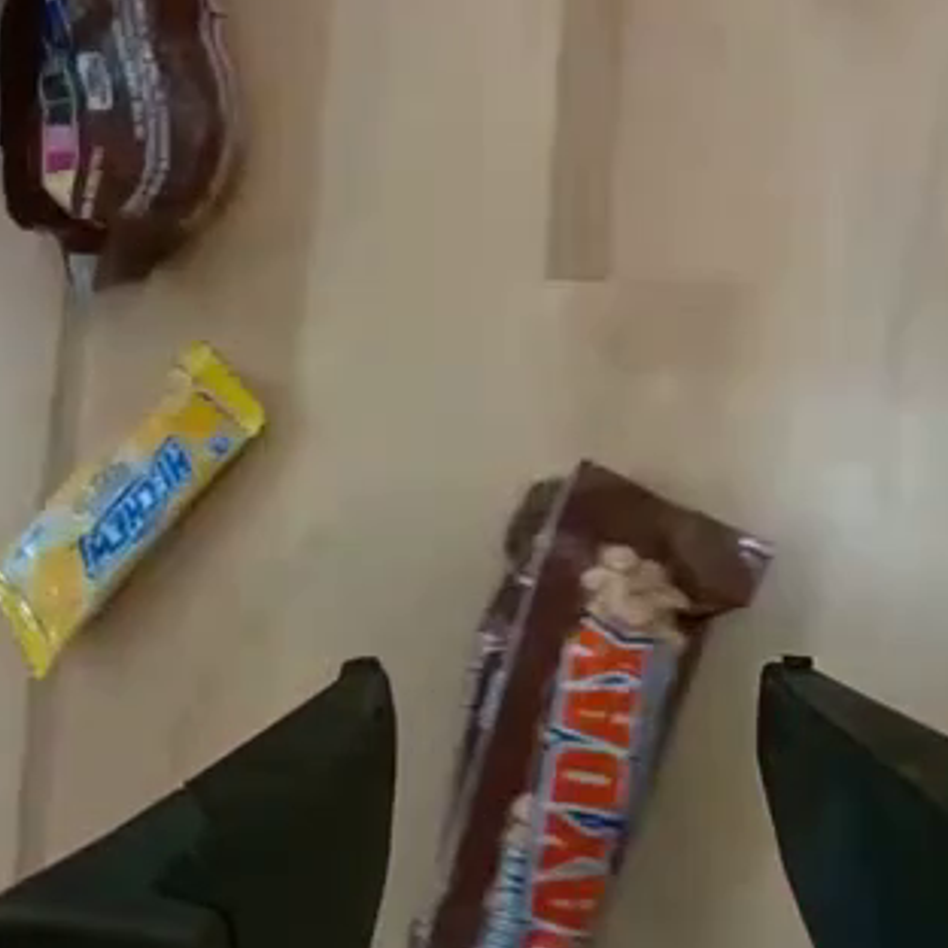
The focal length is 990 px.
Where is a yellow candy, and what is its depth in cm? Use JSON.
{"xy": [120, 508], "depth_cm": 17.5}
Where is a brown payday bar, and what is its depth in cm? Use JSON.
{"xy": [569, 773], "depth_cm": 14.8}
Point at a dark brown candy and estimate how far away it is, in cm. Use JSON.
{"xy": [120, 113], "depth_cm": 16.3}
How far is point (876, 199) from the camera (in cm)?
16.8
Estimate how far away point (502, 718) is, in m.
0.149
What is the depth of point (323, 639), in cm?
17.7
